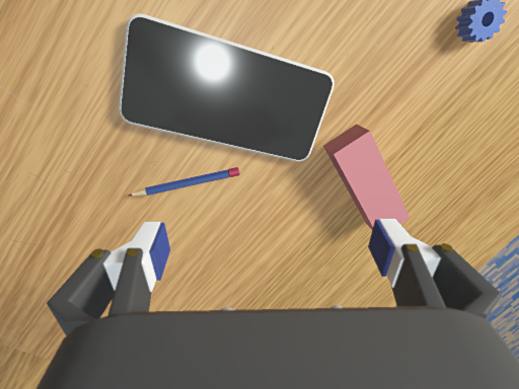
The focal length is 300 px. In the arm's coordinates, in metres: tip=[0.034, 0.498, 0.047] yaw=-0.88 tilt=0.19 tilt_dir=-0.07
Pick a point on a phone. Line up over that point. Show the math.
Phone: pixel (220, 90)
Spot straight below the gripper: (245, 162)
Error right in the image ≈ -0.018 m
Error up in the image ≈ 0.059 m
Image right, in the arm's axes = (cos(yaw), sin(yaw)) = (cos(-0.88), sin(-0.88)) = (0.637, -0.771)
Image up, in the arm's axes = (-sin(yaw), cos(yaw)) = (0.771, 0.637)
Move = error right × image right + error up × image up = -0.018 × (0.637, -0.771) + 0.059 × (0.771, 0.637) = (0.034, 0.051) m
Target = tip + move = (0.034, 0.498) + (0.034, 0.051) = (0.068, 0.549) m
Length of the move = √(0.034² + 0.051²) = 0.061 m
Lined up already (within 0.02 m)? 0.061 ≥ 0.02, so no
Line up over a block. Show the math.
Block: pixel (366, 175)
Spot straight below the gripper: (245, 162)
Error right in the image ≈ 0.101 m
Error up in the image ≈ -0.010 m
Image right, in the arm's axes = (cos(yaw), sin(yaw)) = (cos(-0.88), sin(-0.88)) = (0.637, -0.771)
Image up, in the arm's axes = (-sin(yaw), cos(yaw)) = (0.771, 0.637)
Move = error right × image right + error up × image up = 0.101 × (0.637, -0.771) + (-0.010) × (0.771, 0.637) = (0.057, -0.084) m
Target = tip + move = (0.034, 0.498) + (0.057, -0.084) = (0.091, 0.414) m
Length of the move = √(0.057² + (-0.084)²) = 0.102 m
Lined up already (within 0.02 m)? 0.102 ≥ 0.02, so no
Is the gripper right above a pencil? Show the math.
Pencil: pixel (188, 182)
Spot straight below the gripper: (245, 162)
Error right in the image ≈ -0.049 m
Error up in the image ≈ -0.014 m
Image right, in the arm's axes = (cos(yaw), sin(yaw)) = (cos(-0.88), sin(-0.88)) = (0.637, -0.771)
Image up, in the arm's axes = (-sin(yaw), cos(yaw)) = (0.771, 0.637)
Move = error right × image right + error up × image up = -0.049 × (0.637, -0.771) + (-0.014) × (0.771, 0.637) = (-0.042, 0.029) m
Target = tip + move = (0.034, 0.498) + (-0.042, 0.029) = (-0.008, 0.527) m
Length of the move = √((-0.042)² + 0.029²) = 0.051 m
Lined up (within 0.02 m)? 0.051 ≥ 0.02, so no
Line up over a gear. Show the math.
Gear: pixel (473, 23)
Spot straight below the gripper: (245, 162)
Error right in the image ≈ 0.174 m
Error up in the image ≈ 0.105 m
Image right, in the arm's axes = (cos(yaw), sin(yaw)) = (cos(-0.88), sin(-0.88)) = (0.637, -0.771)
Image up, in the arm's axes = (-sin(yaw), cos(yaw)) = (0.771, 0.637)
Move = error right × image right + error up × image up = 0.174 × (0.637, -0.771) + 0.105 × (0.771, 0.637) = (0.192, -0.067) m
Target = tip + move = (0.034, 0.498) + (0.192, -0.067) = (0.226, 0.431) m
Length of the move = √(0.192² + (-0.067)²) = 0.203 m
Lined up already (within 0.02 m)? 0.203 ≥ 0.02, so no
